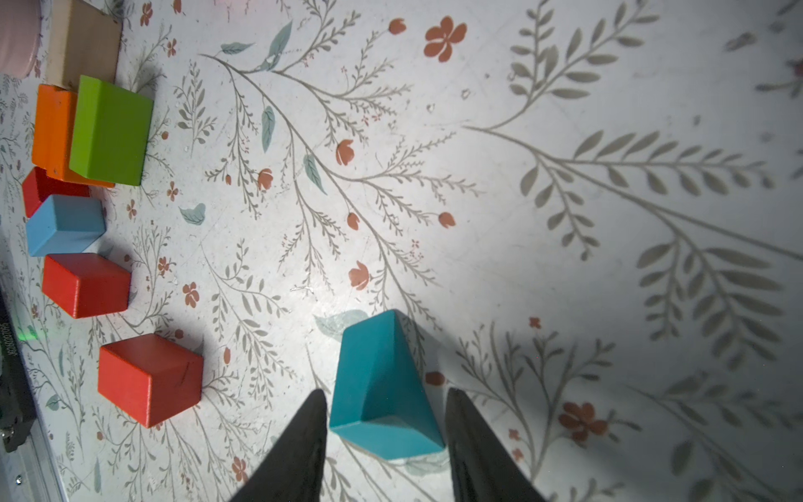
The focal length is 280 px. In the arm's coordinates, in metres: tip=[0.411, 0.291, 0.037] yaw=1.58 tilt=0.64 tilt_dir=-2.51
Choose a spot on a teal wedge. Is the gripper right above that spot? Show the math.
Teal wedge: pixel (382, 382)
Where the gripper would land: (395, 401)
Offset right in the image ≈ -0.006 m
Offset up in the image ≈ 0.004 m
Image right, in the arm's axes = (cos(yaw), sin(yaw)) = (cos(1.58), sin(1.58)) = (-0.009, 1.000)
Image up, in the arm's axes = (-sin(yaw), cos(yaw)) = (-1.000, -0.009)
Move = offset right · image right + offset up · image up = -0.006 · (-0.009, 1.000) + 0.004 · (-1.000, -0.009) = (-0.004, -0.006) m
New position = tip + move = (0.411, 0.291) + (-0.004, -0.006) = (0.407, 0.285) m
Distance to move = √((-0.004)² + (-0.006)²) = 0.007 m
Lined up (within 0.02 m)? 0.007 < 0.02, so yes
